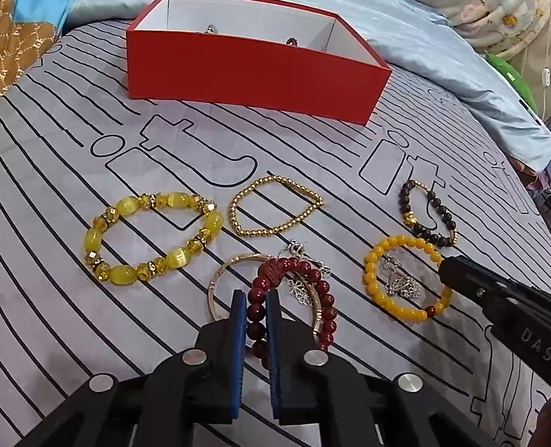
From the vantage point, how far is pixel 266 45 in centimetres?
20.5

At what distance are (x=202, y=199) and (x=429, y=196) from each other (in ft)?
0.625

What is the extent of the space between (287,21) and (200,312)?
372mm

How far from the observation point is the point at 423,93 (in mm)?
394

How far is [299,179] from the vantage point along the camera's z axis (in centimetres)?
21.5

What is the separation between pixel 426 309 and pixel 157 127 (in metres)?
0.232

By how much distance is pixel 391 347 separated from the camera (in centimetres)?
16.0

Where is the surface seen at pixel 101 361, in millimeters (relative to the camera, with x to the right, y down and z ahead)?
(-82, 67, 118)

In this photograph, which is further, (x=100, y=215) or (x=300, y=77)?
(x=300, y=77)

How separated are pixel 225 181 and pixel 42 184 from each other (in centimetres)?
12.7

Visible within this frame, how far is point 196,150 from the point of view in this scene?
0.683ft

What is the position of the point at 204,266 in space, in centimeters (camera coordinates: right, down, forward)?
(-3.9, 2.3, 16.2)

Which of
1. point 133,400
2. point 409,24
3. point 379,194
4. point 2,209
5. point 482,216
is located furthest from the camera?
point 409,24

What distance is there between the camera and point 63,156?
17.5cm

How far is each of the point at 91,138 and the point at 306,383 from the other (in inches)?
8.41

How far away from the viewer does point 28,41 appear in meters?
0.250

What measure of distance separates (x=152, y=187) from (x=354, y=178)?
0.148 metres

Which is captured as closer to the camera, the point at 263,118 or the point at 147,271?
the point at 147,271

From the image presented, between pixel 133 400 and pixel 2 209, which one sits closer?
pixel 133 400

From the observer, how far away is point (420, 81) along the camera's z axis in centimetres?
42.5

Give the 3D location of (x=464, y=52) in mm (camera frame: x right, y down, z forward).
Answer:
(653, -571, 765)

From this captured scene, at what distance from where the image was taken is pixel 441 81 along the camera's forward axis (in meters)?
0.452

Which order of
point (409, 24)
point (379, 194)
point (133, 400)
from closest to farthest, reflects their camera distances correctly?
point (133, 400) < point (379, 194) < point (409, 24)
